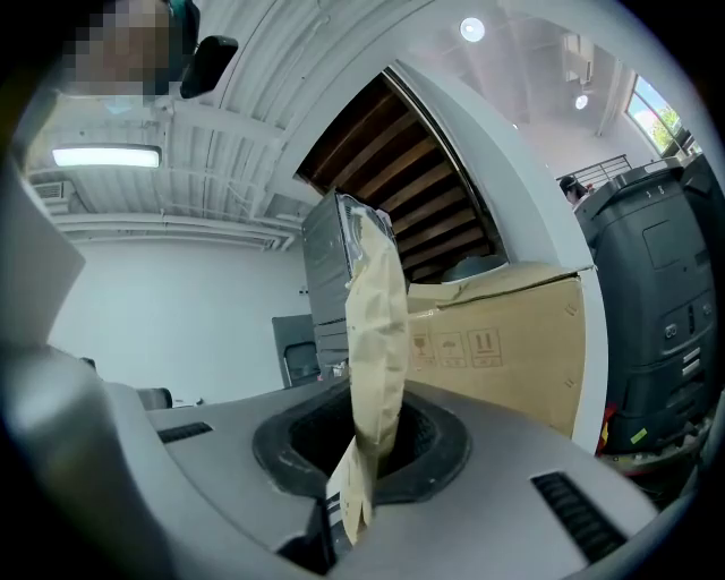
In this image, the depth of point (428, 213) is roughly 168.6 cm.
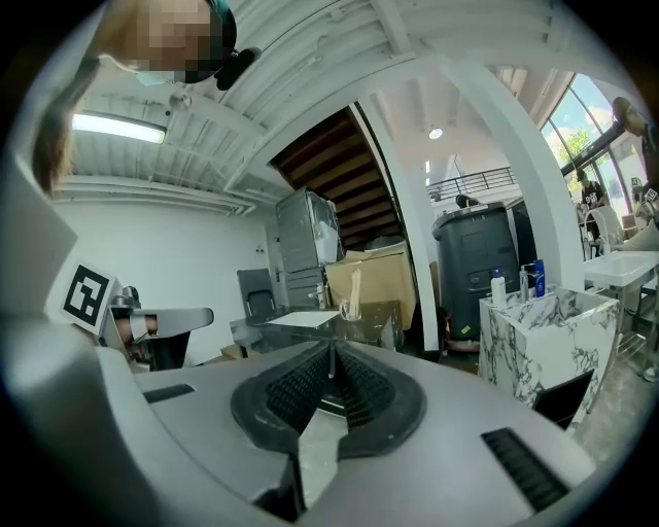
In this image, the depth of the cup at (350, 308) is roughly 65.9 cm.
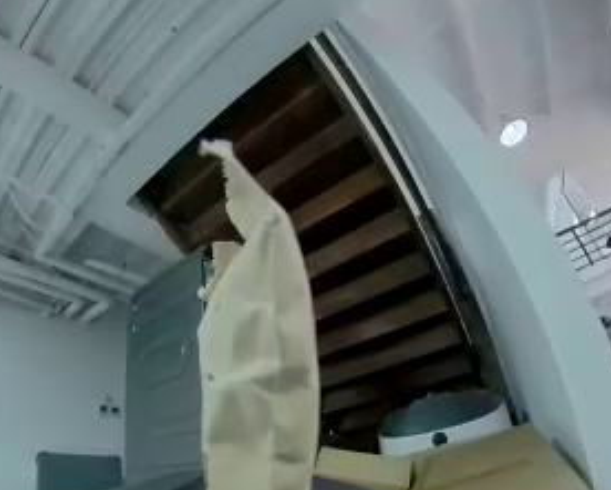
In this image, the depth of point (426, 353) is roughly 208.8 cm.
